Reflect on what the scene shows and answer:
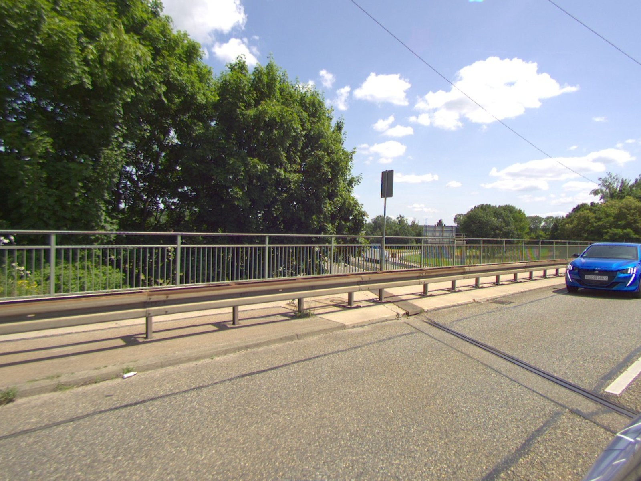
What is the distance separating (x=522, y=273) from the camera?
15081 millimetres

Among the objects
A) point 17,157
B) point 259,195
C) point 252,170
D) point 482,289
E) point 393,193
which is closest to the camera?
point 17,157

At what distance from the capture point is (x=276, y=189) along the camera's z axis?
502 inches

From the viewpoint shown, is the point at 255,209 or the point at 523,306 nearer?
the point at 523,306

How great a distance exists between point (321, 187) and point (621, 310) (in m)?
8.43

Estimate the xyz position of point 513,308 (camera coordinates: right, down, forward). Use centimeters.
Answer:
(399, 136, 836)

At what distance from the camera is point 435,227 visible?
54.3 m

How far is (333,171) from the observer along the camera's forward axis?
1327 centimetres

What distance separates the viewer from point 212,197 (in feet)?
41.7

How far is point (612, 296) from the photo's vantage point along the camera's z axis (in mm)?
10250

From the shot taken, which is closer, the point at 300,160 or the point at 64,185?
the point at 64,185

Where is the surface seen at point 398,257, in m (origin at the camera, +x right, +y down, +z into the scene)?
(2.80, 0.59, 14.43)

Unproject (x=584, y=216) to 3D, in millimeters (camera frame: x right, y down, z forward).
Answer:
(45079, -3923, 69169)

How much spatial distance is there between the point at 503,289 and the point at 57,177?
11710 millimetres

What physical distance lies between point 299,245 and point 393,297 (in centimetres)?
536

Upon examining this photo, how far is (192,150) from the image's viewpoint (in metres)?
12.5

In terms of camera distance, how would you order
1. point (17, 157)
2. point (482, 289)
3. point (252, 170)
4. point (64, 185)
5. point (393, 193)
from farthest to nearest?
point (393, 193), point (252, 170), point (482, 289), point (64, 185), point (17, 157)

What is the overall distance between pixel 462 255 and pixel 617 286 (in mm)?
7162

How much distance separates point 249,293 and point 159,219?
1496 centimetres

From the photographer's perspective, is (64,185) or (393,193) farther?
(393,193)

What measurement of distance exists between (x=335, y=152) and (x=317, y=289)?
7.45 m

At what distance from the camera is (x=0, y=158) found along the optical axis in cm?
907

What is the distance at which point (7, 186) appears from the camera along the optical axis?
928cm
